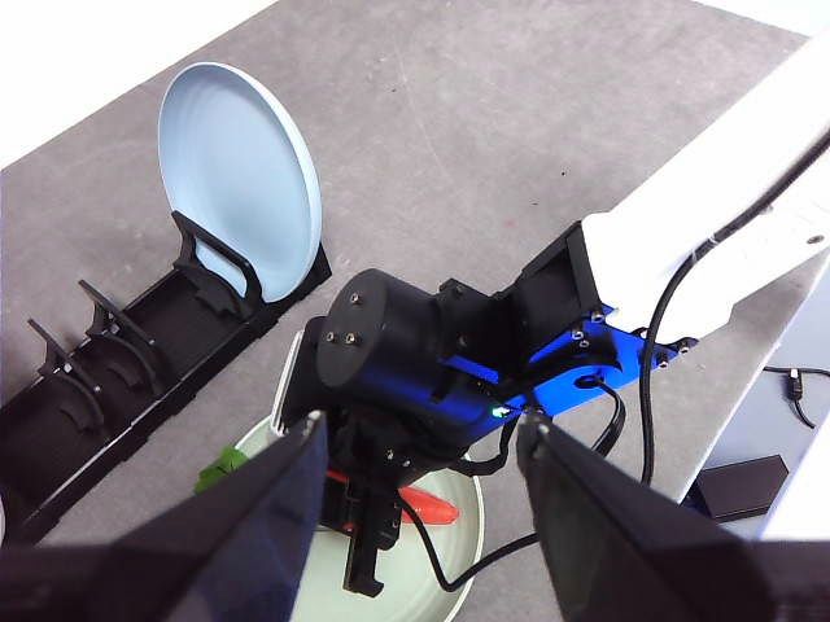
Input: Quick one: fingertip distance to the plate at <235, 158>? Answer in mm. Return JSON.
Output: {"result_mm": 436}
